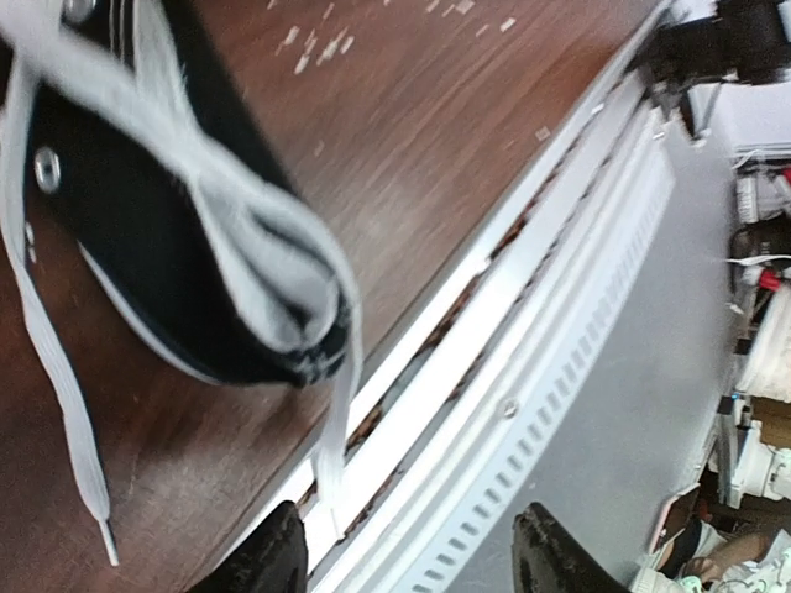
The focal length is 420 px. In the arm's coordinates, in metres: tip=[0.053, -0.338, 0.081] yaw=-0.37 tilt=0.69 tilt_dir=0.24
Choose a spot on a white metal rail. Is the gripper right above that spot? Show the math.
White metal rail: at (519, 335)
Going straight down, the gripper lands at: (303, 435)
Gap right in the picture ≈ 0.117 m
Gap up in the picture ≈ 0.033 m
Picture right, in the arm's axes = (cos(yaw), sin(yaw)) = (cos(-0.37), sin(-0.37)) = (0.932, -0.362)
Picture up, in the arm's axes = (-sin(yaw), cos(yaw)) = (0.362, 0.932)
Move = gap right × picture right + gap up × picture up = 0.117 × (0.932, -0.362) + 0.033 × (0.362, 0.932) = (0.121, -0.012) m
Goal = tip + move = (0.053, -0.338) + (0.121, -0.012) = (0.174, -0.350) m
Length of the move = √(0.121² + (-0.012)²) = 0.122 m
Lined up (within 0.02 m)? 0.122 ≥ 0.02, so no
